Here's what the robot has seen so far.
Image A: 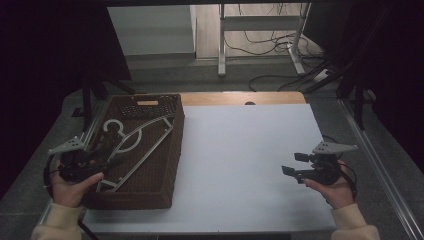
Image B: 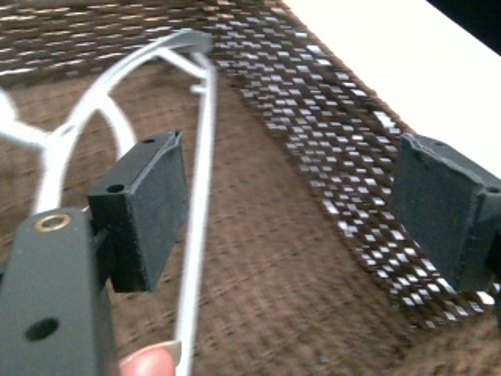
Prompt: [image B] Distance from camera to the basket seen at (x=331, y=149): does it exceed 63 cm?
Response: No

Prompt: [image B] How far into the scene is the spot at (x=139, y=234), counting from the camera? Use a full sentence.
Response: The spot at (x=139, y=234) sits 8.3 cm from the camera.

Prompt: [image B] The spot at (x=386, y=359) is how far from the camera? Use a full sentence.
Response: The z-distance from the camera to the spot at (x=386, y=359) is 23.4 cm.

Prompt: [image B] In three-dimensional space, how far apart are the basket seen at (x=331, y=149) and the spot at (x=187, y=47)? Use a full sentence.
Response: The Euclidean distance from the basket seen at (x=331, y=149) to the spot at (x=187, y=47) measures 20.8 cm.

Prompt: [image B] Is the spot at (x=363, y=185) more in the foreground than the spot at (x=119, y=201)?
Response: No

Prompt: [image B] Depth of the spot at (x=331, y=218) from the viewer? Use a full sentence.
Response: The camera is separated from the spot at (x=331, y=218) by 29.3 cm.

